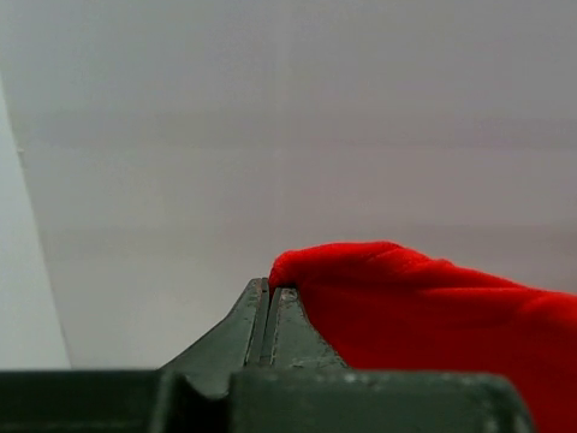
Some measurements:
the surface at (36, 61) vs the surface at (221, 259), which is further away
It would be the surface at (221, 259).

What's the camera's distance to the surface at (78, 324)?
Close to 83.3cm.

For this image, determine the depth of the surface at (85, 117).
That's 68.6cm.

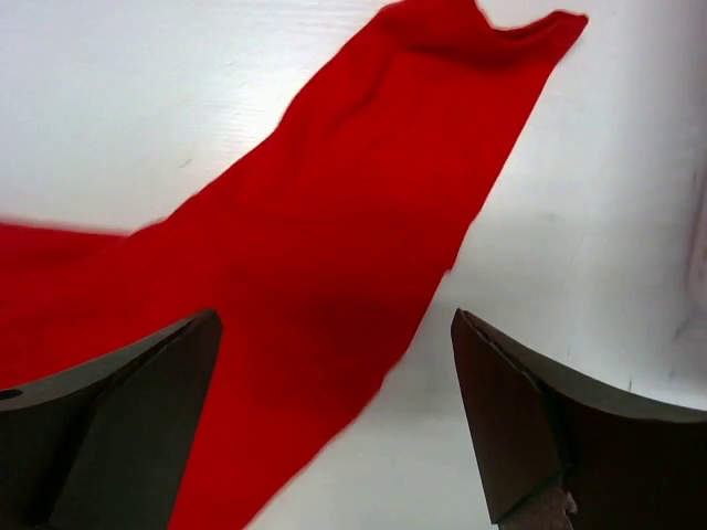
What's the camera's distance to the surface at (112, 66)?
Close to 23.2cm.

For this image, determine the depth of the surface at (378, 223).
That's 23.5cm.

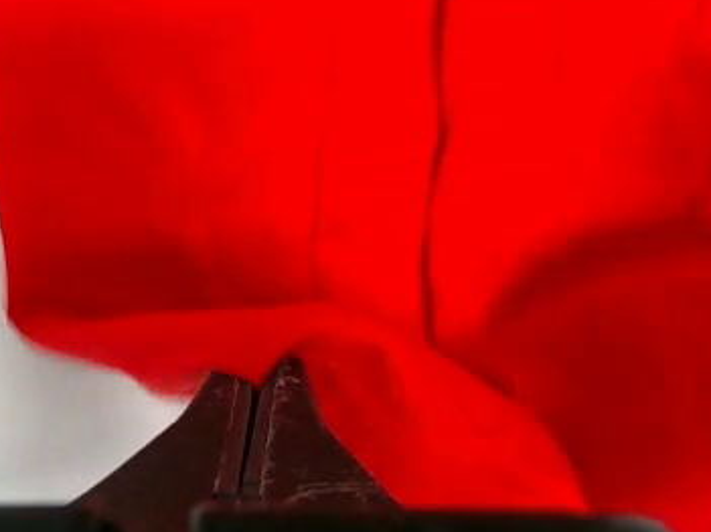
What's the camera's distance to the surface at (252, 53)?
Close to 20.6cm.

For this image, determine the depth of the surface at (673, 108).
That's 26.6cm.

